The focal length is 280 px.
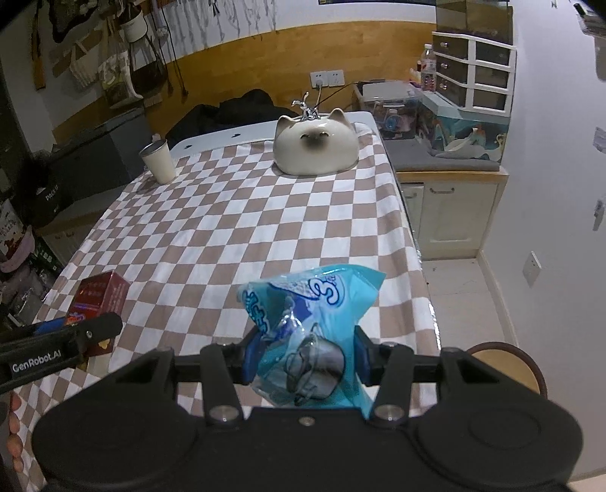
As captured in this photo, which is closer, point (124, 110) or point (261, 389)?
point (261, 389)

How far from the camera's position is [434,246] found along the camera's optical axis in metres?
1.232

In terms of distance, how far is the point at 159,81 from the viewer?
3.868 ft

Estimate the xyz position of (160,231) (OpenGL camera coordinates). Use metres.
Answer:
(-0.291, 0.061, -0.493)

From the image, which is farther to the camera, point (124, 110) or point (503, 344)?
point (124, 110)

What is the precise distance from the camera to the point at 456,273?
1.226 m

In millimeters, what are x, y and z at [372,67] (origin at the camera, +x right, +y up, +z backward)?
(316, 990, -1149)

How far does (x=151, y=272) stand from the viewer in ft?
1.361

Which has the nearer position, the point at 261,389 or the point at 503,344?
the point at 261,389

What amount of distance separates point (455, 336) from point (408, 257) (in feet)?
2.913

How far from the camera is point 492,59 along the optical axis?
0.620 metres

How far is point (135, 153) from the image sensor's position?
129.8 centimetres

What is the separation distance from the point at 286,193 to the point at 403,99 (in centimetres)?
82.4

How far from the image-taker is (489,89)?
2.306 ft

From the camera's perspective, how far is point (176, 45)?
1.062m

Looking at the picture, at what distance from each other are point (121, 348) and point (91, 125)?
1.942 metres

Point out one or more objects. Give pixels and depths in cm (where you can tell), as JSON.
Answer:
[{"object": "blue snack bag", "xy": [314, 333], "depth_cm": 12.4}, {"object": "dark box", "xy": [49, 197]}]

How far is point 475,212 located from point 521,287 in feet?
1.269
